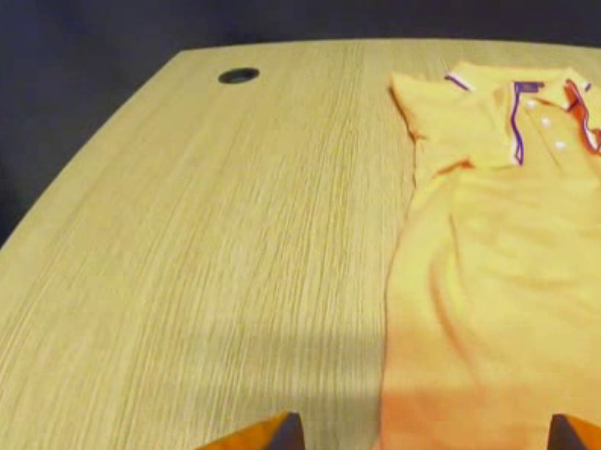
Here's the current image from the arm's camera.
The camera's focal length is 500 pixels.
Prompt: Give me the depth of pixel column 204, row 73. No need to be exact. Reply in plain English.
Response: The camera is separated from pixel column 204, row 73 by 0.66m.

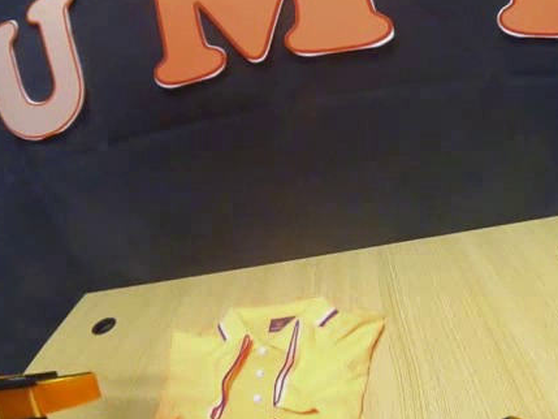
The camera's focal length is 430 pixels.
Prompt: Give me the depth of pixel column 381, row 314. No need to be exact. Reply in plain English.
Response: The camera is separated from pixel column 381, row 314 by 0.52m.

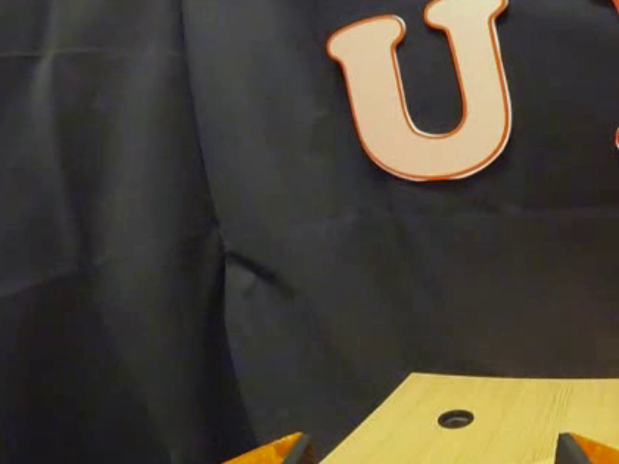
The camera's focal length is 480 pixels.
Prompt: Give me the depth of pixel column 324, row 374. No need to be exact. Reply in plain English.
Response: The camera is separated from pixel column 324, row 374 by 0.87m.

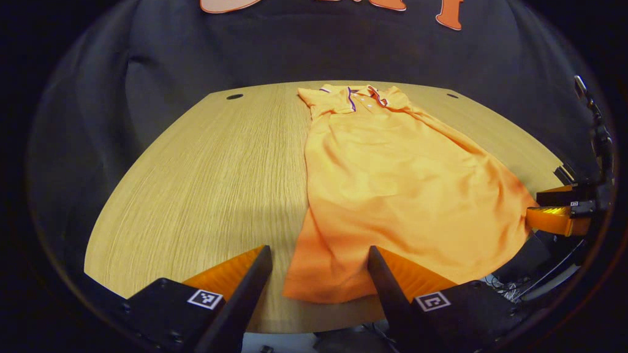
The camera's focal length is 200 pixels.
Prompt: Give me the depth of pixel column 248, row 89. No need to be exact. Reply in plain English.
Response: The camera is separated from pixel column 248, row 89 by 0.63m.

